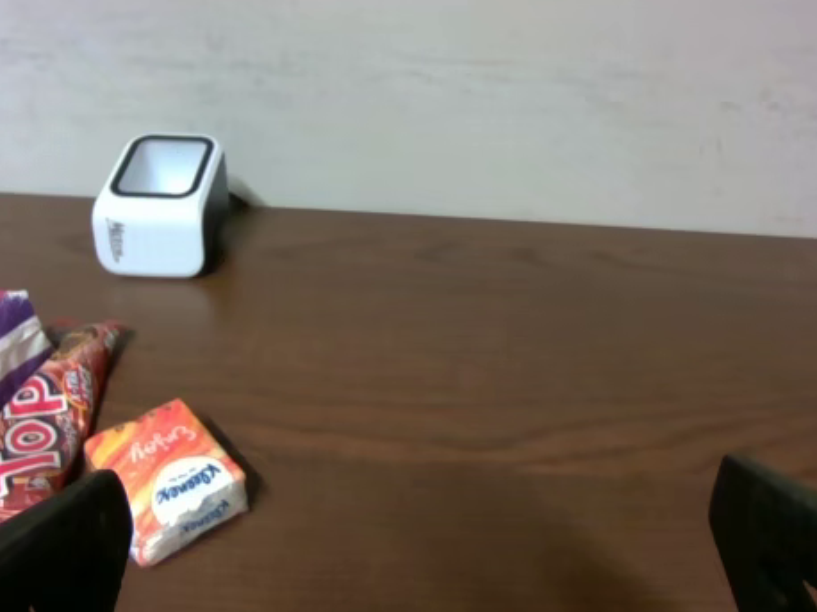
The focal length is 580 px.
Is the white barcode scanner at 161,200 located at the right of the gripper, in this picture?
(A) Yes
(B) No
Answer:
B
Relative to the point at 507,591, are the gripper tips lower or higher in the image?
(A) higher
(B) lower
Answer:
A
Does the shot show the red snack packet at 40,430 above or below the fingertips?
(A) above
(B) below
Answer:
A
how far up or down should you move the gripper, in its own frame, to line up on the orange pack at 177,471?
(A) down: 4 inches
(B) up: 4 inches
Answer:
A
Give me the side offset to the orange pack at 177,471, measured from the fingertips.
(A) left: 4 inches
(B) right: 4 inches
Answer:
A
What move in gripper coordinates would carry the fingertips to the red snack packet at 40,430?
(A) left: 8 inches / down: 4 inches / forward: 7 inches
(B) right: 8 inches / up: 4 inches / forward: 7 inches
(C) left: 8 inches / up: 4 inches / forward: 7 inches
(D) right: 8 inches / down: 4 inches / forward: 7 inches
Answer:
A
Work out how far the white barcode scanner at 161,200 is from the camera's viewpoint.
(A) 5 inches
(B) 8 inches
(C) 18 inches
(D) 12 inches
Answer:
C
